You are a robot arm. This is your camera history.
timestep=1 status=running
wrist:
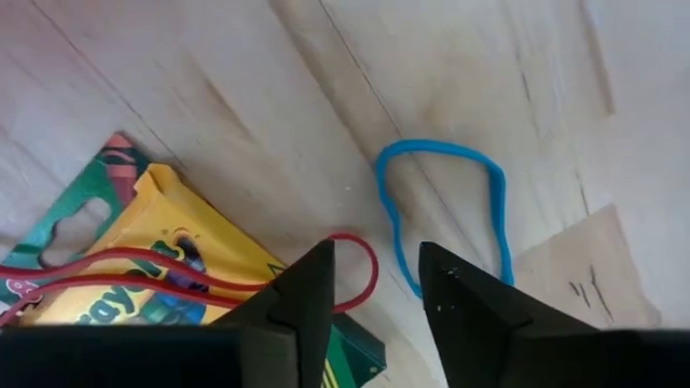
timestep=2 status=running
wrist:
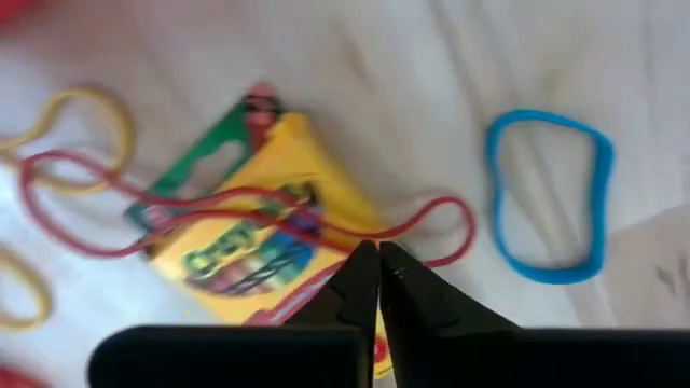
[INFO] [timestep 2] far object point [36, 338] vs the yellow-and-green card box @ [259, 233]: Point [36, 338]
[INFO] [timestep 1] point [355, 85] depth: 97 mm
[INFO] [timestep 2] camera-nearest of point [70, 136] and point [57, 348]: Point [70, 136]
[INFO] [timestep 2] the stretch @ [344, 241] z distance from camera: 116 mm
